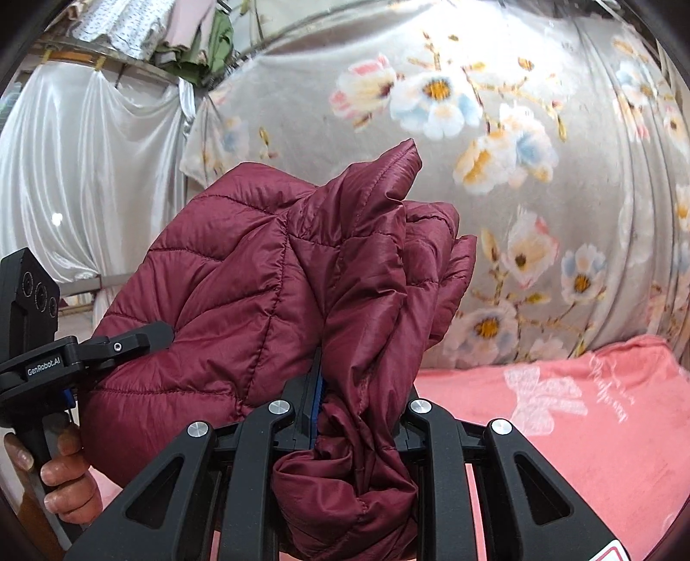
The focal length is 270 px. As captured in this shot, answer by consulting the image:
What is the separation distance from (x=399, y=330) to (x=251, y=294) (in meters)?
0.091

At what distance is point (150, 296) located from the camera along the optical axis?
0.162 meters

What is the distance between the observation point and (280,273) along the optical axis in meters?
0.146

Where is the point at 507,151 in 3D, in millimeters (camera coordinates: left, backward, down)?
(-372, -476, -321)

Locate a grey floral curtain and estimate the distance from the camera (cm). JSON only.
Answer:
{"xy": [496, 151], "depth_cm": 48.3}

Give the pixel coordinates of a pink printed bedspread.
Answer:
(582, 414)

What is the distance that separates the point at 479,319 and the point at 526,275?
165 mm

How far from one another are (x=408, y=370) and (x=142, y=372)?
15.4 centimetres

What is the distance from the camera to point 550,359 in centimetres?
57.7

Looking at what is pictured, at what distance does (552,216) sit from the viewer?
48.4 centimetres

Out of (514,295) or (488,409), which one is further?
(514,295)

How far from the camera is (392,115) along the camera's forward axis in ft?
1.704

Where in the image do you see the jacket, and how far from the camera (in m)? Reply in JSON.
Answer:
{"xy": [268, 294], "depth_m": 0.143}

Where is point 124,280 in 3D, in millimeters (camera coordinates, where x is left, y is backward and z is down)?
(628, -563, -27)

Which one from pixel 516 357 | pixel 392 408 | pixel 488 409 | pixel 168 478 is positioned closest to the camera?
pixel 168 478

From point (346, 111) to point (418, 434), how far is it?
26.63 inches

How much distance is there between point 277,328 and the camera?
5.30 inches

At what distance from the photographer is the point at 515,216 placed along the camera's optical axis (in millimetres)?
514

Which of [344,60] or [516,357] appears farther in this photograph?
[516,357]

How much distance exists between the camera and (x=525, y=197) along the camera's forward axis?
1.621 feet
